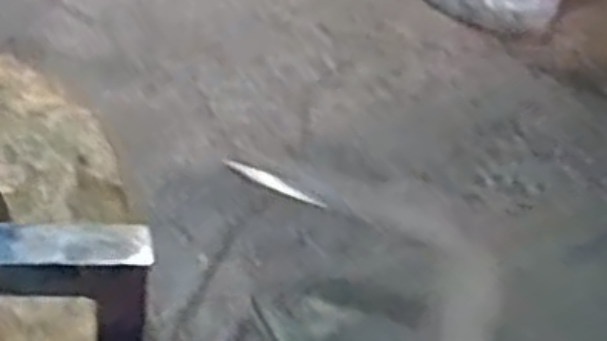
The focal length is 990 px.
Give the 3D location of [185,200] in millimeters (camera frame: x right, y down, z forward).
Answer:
(-183, 47, 1528)

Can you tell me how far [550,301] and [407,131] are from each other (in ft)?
1.699

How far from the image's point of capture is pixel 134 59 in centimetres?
172.6

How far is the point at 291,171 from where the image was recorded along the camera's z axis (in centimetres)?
100.4

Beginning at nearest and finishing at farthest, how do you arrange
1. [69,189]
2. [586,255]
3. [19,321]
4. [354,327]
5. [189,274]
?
[19,321] < [69,189] < [354,327] < [586,255] < [189,274]

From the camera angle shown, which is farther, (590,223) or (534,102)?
(534,102)

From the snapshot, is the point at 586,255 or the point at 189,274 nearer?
the point at 586,255

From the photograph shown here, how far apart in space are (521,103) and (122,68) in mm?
682

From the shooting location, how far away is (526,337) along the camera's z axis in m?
1.204

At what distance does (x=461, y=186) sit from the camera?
162.1 cm

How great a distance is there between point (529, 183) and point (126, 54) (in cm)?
70.6

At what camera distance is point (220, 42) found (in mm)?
1792

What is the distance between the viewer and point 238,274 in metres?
1.423

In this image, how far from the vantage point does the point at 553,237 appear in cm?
134.6

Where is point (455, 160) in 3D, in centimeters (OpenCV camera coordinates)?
(24.0, -1.8, 164.1)

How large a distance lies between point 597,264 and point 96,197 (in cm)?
61.4

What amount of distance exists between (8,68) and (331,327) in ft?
1.514

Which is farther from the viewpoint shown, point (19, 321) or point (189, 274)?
point (189, 274)

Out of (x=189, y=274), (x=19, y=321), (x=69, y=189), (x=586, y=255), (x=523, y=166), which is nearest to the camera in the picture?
(x=19, y=321)

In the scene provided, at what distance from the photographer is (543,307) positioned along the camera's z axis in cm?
121.5

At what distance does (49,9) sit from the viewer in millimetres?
1726

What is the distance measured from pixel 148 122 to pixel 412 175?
1.431ft

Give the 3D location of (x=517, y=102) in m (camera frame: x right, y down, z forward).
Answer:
(0.356, -0.118, 1.737)
